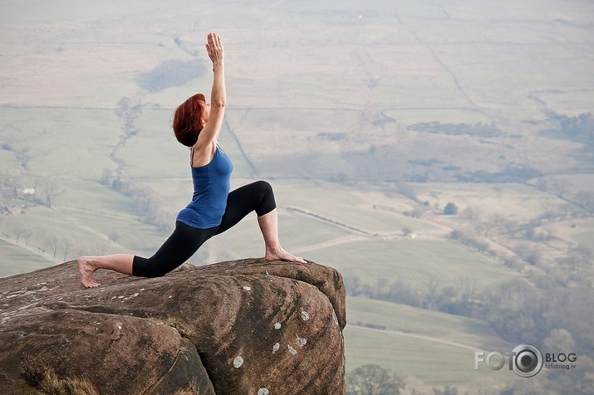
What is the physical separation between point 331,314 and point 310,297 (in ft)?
1.49

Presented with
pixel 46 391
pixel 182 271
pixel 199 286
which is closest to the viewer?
pixel 46 391

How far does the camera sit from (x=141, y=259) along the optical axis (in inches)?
487

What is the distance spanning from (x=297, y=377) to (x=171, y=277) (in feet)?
7.95

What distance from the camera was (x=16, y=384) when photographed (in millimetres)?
8703

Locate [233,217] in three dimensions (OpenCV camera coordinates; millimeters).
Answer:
(-1013, 327, 12680)

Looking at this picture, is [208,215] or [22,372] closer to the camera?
[22,372]

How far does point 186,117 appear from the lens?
11.2m

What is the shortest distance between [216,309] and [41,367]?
243cm

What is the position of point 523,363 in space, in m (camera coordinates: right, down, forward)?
(9.08, 6.64, 31.64)

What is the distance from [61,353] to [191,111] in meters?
3.84

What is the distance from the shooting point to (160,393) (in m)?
9.30

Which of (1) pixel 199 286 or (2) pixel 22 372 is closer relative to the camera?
(2) pixel 22 372

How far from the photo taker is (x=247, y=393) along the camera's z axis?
10.3m

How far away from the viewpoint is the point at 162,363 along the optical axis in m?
9.46

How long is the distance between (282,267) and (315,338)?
1472 millimetres

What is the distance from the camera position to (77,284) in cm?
1295

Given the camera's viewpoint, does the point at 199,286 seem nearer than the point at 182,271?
Yes

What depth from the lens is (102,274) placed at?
539 inches

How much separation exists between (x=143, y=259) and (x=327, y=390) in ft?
11.3

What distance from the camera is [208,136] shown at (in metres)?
11.0

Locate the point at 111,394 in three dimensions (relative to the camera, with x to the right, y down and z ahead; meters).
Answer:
(-2.12, 2.26, 9.05)

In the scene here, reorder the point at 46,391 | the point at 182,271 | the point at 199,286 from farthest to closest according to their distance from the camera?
the point at 182,271 → the point at 199,286 → the point at 46,391
